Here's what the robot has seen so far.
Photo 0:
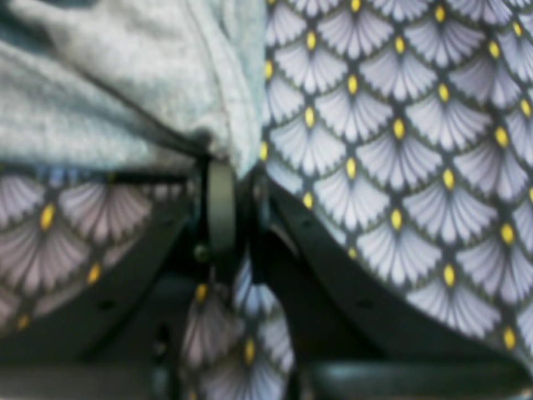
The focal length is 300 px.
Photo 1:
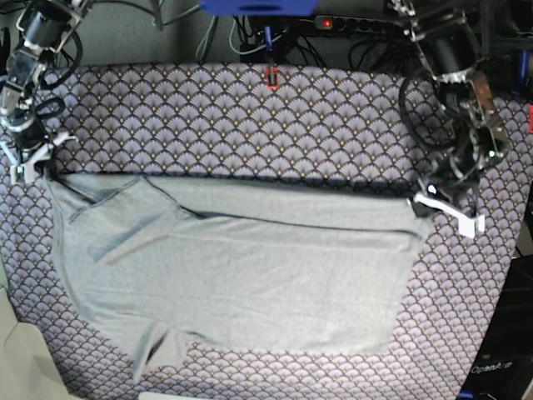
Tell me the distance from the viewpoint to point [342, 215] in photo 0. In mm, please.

128

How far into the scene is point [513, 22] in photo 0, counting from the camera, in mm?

158

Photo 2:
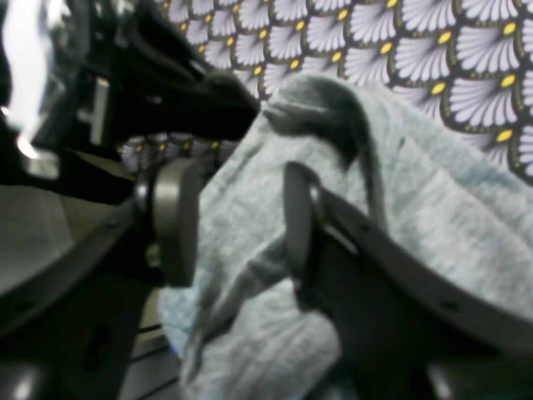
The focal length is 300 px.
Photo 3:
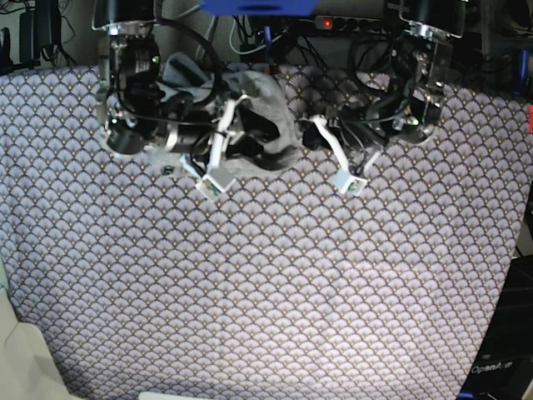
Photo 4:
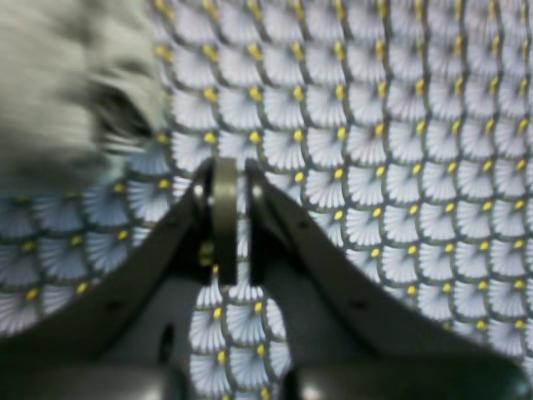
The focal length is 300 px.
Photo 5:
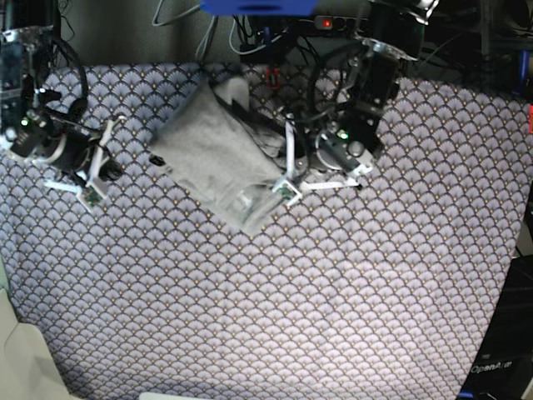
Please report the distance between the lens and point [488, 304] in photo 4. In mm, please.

231

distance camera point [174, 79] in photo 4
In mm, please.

177

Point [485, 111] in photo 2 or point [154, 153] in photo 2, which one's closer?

point [485, 111] in photo 2

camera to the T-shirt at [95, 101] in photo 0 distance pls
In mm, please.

105

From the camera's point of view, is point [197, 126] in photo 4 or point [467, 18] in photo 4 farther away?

point [467, 18] in photo 4

